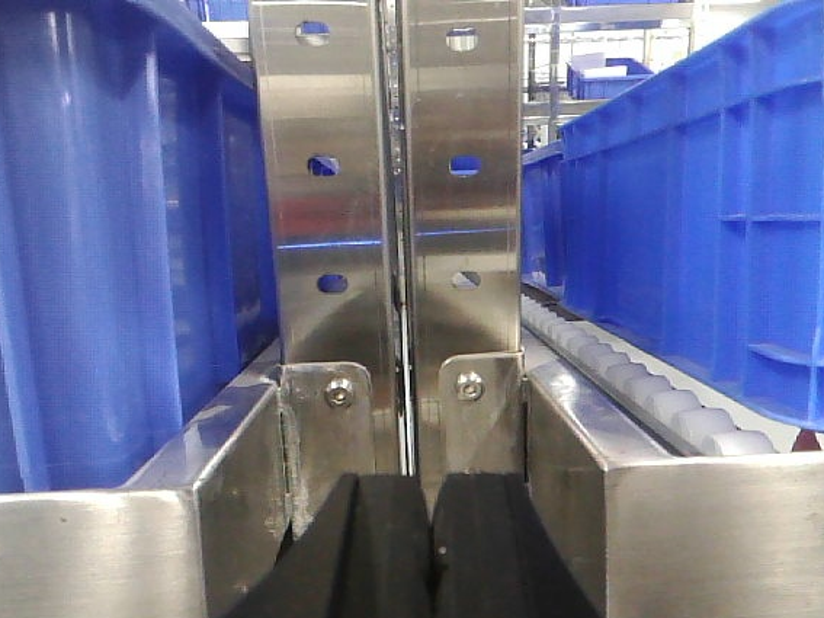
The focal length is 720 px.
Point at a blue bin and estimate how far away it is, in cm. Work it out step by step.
Position in the image: (733, 192)
Edges: (730, 34), (730, 394)
Size in pixels = 394 − 34 = 360 px
Physical size ≈ 15.0 cm
Distance = focal length × physical size ÷ size in pixels = 720 × 15.0 ÷ 360 = 30.0 cm
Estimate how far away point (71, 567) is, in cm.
18.8
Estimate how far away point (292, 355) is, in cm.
29.6
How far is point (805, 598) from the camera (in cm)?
19.8
